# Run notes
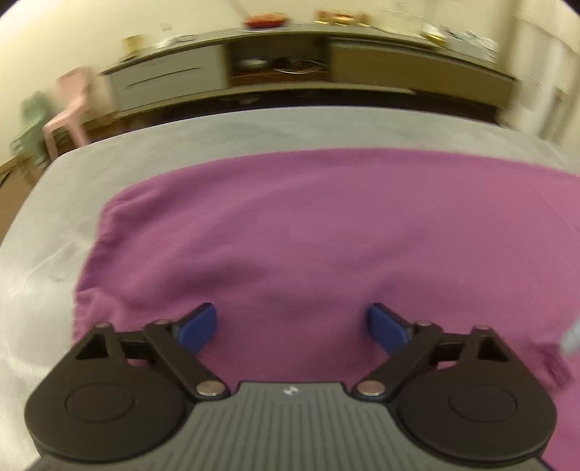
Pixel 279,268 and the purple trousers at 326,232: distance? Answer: 42 millimeters
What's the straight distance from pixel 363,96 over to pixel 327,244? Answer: 1481 millimeters
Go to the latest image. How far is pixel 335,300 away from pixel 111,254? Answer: 162 millimeters
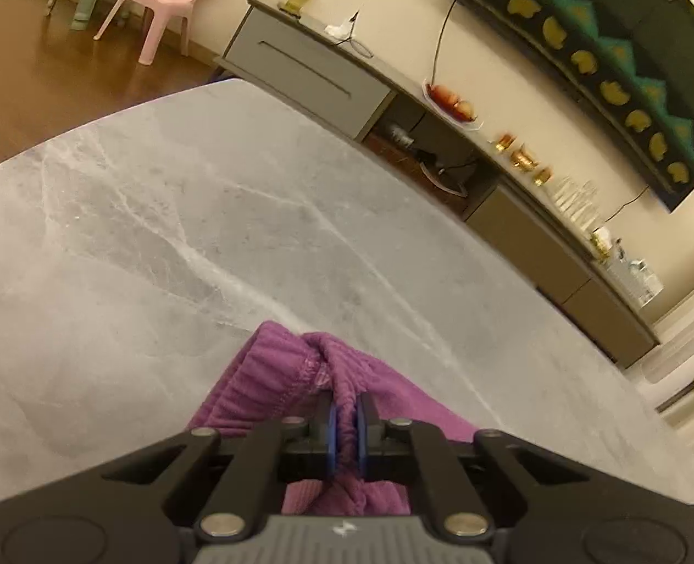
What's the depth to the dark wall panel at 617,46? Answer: 1233 millimeters
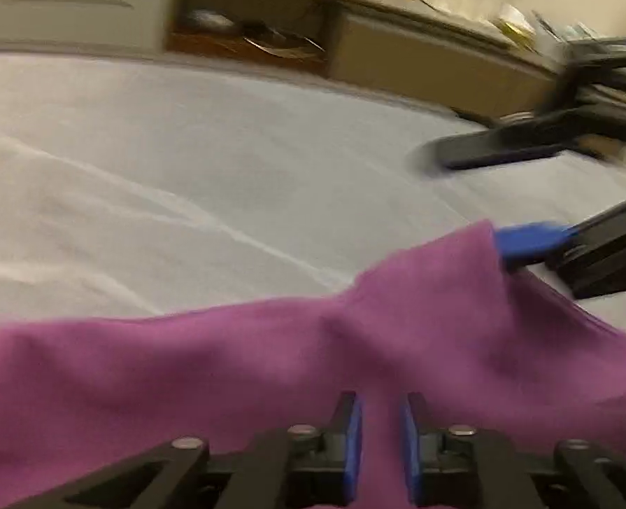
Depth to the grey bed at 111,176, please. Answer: 314 millimeters
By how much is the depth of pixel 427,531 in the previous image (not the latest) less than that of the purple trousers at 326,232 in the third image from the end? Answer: 123 millimeters
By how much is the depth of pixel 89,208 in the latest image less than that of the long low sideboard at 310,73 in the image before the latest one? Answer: 1044 millimeters
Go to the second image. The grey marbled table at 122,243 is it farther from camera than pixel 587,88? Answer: no
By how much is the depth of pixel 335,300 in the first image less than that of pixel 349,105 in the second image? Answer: 1227 millimeters
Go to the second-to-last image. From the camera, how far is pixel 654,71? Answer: 1233 millimeters
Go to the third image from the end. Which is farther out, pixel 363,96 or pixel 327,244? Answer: pixel 363,96
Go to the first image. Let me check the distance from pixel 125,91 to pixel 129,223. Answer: 1376 millimeters
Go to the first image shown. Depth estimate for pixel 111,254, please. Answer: 171 millimeters
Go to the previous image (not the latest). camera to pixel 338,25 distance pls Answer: 1461 millimeters
